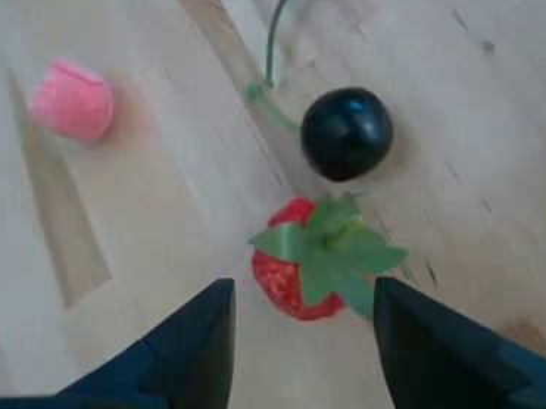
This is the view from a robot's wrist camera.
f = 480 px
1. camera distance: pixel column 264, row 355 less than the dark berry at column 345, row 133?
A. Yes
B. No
B.
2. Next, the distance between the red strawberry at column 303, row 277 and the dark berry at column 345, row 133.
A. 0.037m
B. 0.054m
A.
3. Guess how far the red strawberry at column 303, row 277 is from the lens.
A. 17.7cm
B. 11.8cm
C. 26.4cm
B.
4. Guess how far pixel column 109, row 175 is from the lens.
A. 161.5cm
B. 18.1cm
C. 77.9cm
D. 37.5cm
B.
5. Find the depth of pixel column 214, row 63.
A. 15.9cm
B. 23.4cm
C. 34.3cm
A.
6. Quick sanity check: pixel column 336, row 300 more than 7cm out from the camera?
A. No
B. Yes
B.
